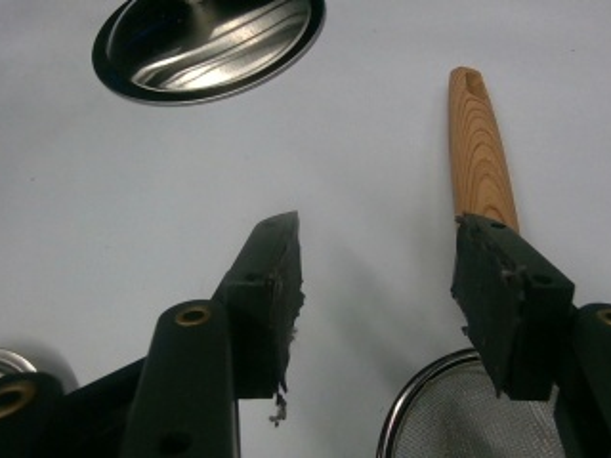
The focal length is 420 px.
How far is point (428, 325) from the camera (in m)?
0.15
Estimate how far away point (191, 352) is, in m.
0.06
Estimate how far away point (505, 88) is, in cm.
20.5
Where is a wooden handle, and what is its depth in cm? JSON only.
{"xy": [482, 187], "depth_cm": 14.3}
